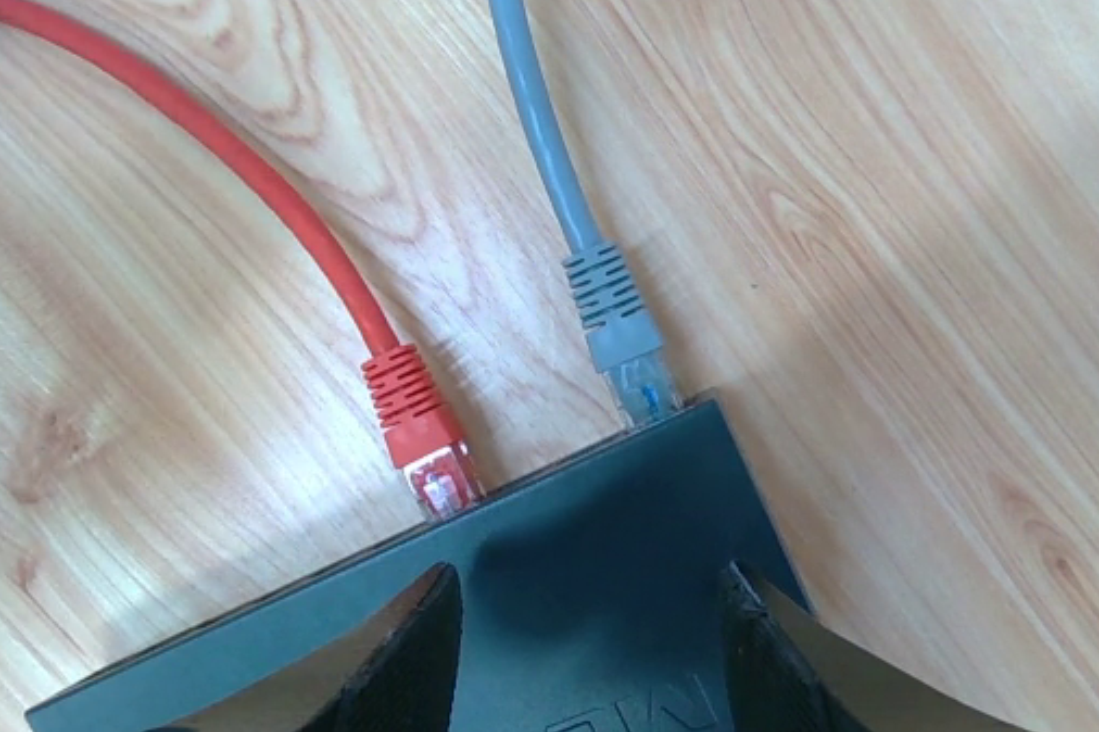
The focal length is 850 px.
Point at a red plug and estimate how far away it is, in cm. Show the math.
Location: (424, 437)
Edges: (389, 450), (453, 414)
Size in the image = √((453 − 389)² + (450 − 414)²) = 73 px
True size ≈ 1.4 cm
Distance = focal length × true size / size in the image = 850 × 1.4 / 73 = 16.3 cm
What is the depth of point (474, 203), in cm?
16.9
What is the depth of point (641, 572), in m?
0.152
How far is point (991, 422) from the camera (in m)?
0.164
